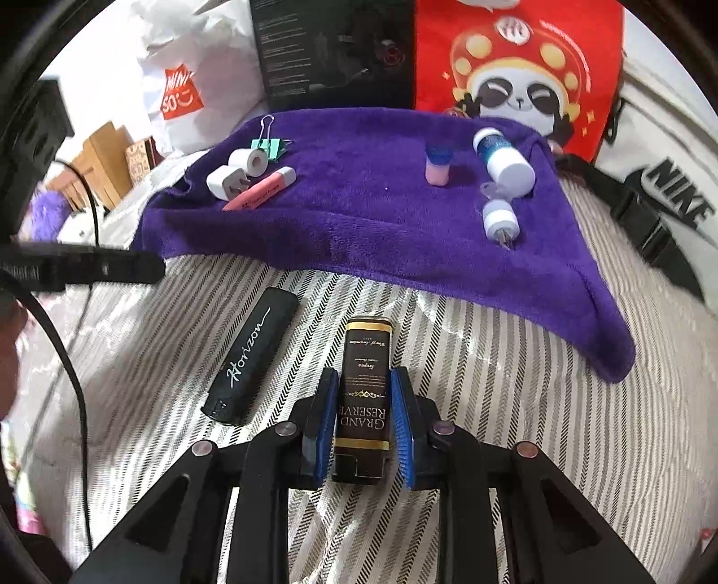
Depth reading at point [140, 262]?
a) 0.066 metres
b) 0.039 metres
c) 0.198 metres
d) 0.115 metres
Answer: d
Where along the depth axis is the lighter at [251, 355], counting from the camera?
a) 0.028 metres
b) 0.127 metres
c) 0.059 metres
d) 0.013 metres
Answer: b
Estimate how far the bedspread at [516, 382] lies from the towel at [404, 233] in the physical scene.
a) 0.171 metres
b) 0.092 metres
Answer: b
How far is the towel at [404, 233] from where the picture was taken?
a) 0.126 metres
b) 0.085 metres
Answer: a
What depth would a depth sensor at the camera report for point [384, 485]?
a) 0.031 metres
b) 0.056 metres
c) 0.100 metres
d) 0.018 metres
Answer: c
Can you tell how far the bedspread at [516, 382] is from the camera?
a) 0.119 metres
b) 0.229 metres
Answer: a
